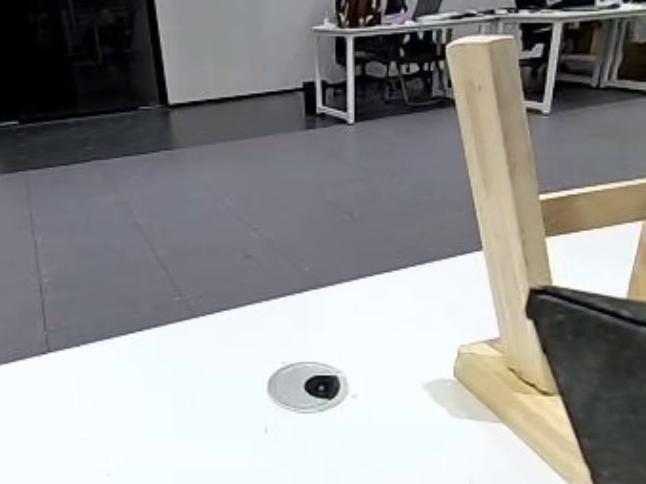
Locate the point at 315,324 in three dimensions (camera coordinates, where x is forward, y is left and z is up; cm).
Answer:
(49.6, 0.7, -7.2)

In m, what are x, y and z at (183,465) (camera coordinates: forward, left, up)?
(0.338, 0.085, -0.137)

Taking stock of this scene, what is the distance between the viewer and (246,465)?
338mm

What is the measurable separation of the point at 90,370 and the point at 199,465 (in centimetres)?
14.9

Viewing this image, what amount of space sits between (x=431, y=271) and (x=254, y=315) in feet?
0.640

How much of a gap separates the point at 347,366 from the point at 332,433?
0.078 meters

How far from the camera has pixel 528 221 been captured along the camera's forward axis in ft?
1.067

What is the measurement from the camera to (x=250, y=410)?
38.8cm

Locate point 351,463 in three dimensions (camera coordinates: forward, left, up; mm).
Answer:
(338, -17, -134)

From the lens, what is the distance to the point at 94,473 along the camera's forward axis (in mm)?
333

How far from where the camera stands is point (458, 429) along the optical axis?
1.198 feet

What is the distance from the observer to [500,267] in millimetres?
346

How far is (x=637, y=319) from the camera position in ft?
0.237

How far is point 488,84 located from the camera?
1.034 feet

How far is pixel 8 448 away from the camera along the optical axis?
0.354 metres
